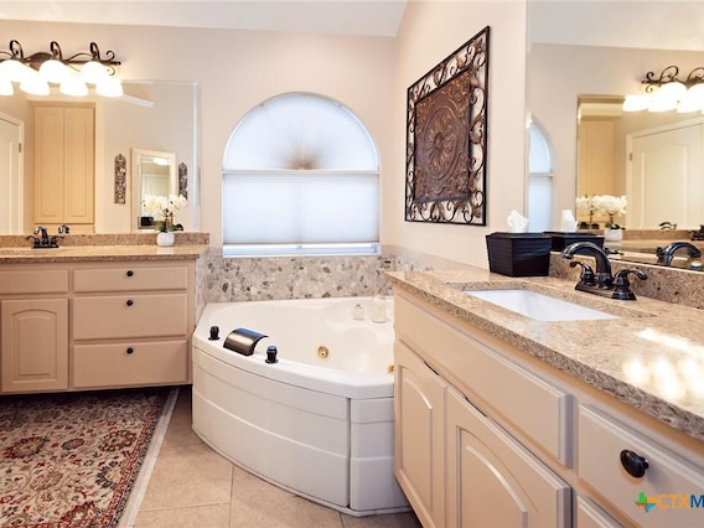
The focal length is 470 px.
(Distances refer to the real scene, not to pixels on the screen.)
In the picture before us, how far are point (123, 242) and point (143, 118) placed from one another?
85 centimetres

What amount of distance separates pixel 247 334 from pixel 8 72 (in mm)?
2420

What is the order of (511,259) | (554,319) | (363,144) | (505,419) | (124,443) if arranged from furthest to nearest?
(363,144) > (124,443) > (511,259) > (554,319) > (505,419)

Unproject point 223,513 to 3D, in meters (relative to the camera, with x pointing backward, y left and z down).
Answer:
(-1.78, 0.49, 0.95)

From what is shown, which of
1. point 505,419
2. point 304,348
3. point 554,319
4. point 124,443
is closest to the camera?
point 505,419

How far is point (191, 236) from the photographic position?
326cm

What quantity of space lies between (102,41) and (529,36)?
2.78 meters

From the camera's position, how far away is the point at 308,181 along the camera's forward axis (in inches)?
137

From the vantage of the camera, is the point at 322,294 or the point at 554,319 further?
the point at 322,294

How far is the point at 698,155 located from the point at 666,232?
224 millimetres

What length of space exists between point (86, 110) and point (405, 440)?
9.63 feet

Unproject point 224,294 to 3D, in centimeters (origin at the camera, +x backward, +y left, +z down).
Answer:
(-331, 90, 21)

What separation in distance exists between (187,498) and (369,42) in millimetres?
3068

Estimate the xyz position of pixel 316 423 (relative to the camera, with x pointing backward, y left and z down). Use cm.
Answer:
(-183, 14, 62)

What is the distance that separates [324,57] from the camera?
3356 mm

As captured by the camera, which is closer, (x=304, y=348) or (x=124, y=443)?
(x=124, y=443)

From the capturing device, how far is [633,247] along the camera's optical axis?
142 cm

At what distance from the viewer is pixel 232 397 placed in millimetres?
2131

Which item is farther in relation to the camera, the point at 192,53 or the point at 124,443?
the point at 192,53

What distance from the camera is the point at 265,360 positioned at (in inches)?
79.1

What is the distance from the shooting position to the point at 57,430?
7.89 feet

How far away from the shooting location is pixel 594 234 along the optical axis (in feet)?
5.23
